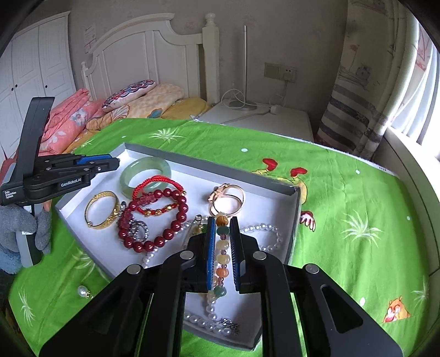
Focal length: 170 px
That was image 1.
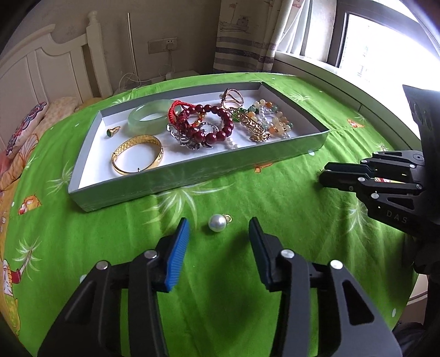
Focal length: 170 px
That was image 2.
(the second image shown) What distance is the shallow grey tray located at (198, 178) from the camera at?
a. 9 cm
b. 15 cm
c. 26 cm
b
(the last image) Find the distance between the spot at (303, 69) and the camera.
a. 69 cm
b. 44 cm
b
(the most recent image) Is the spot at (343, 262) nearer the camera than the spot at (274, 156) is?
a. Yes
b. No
a
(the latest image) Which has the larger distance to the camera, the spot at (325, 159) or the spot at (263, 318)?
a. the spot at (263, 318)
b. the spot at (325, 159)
b
